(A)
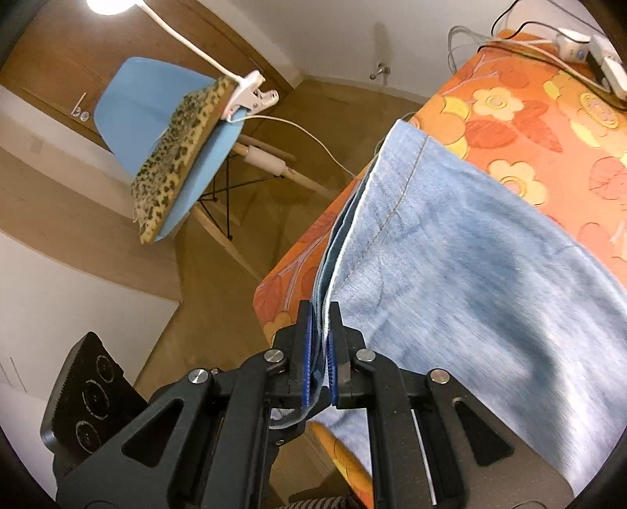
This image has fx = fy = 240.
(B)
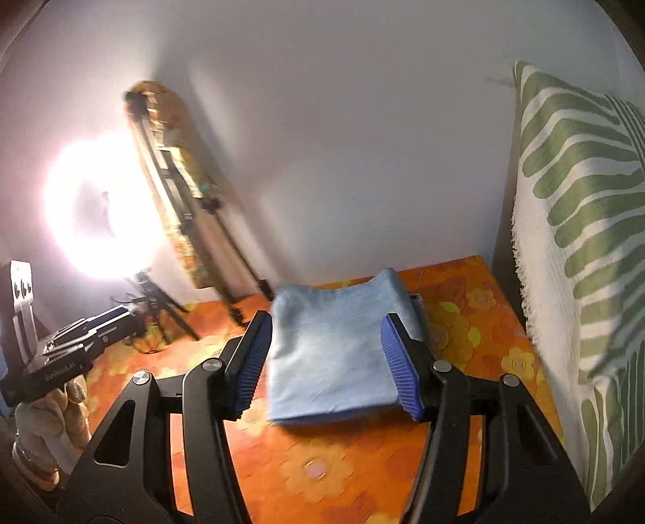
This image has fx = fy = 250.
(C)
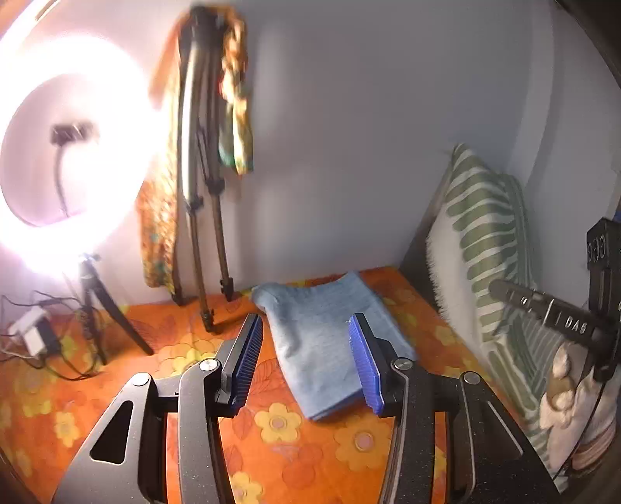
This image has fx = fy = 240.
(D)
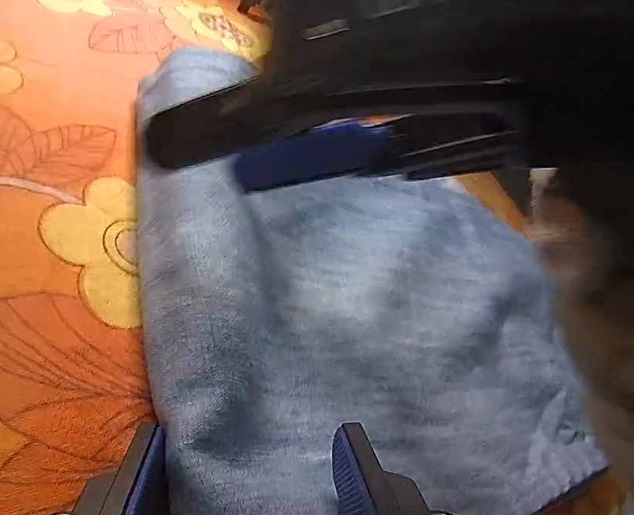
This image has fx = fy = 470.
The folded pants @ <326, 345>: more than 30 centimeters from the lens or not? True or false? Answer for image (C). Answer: True.
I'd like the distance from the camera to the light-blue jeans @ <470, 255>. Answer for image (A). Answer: About 16.3 centimeters.
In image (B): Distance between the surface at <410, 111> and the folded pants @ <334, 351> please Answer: About 39.0 centimeters.
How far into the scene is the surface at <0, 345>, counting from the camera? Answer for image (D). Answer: About 10.5 centimeters.
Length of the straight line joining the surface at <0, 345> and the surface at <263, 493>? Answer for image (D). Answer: About 8.1 centimeters.
